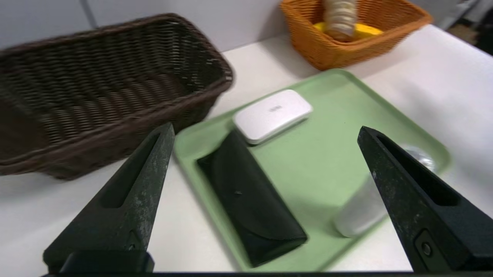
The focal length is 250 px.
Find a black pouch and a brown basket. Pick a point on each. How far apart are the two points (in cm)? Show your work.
Black pouch: at (269, 230), depth: about 28.0 cm
Brown basket: at (110, 81), depth: about 41.0 cm
Offset across the image: about 32.2 cm
Depth offset = 41.0 - 28.0 = 13.0 cm
Total distance = sqrt(offset across the image^2 + depth offset^2) = sqrt(32.2^2 + 13.0^2) = 34.7 cm
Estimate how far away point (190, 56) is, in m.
0.409
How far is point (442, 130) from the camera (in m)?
0.444
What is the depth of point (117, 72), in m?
0.409
